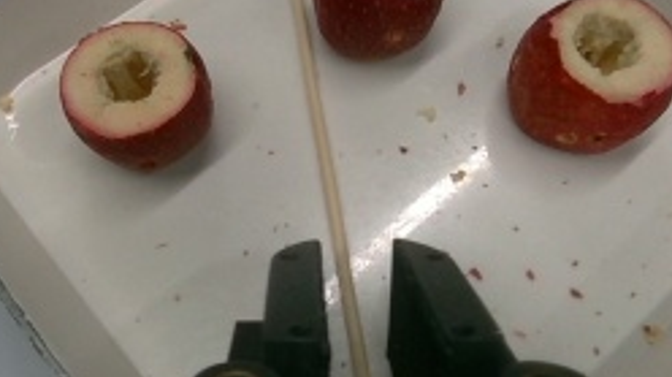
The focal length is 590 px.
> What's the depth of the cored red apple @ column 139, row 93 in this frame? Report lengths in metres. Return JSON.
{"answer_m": 0.119}
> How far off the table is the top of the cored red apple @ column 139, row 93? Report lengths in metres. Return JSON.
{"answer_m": 0.022}
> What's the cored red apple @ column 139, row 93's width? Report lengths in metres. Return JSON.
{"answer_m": 0.028}
